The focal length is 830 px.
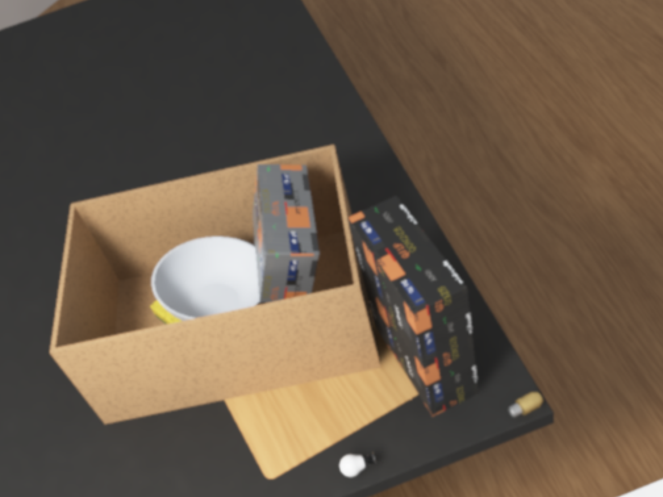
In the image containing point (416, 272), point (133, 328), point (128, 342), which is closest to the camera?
point (416, 272)

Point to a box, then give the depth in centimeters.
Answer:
(284, 232), 103.2 centimeters

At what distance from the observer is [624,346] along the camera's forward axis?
74.17 inches

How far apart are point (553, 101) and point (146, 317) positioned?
165.2cm

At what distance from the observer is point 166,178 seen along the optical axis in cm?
143.3

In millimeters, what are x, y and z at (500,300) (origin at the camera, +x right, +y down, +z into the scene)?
(414, 127, 2033)

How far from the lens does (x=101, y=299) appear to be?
3.906 feet

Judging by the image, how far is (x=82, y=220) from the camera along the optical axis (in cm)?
118.1

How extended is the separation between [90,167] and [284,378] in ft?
2.09

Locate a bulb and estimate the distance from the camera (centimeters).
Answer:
[355, 463], 98.2 centimeters

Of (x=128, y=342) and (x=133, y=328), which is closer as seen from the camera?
(x=128, y=342)

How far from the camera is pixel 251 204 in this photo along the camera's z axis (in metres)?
1.20

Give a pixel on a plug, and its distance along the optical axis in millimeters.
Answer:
(525, 404), 996 millimeters

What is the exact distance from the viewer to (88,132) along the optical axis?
1565 millimetres

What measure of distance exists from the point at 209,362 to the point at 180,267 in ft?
0.56

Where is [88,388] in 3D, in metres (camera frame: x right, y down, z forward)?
(-0.309, 0.178, 1.052)

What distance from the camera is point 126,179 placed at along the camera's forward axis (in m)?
1.45

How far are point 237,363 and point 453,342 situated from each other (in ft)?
0.93

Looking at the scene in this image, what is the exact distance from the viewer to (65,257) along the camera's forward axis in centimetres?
109.7
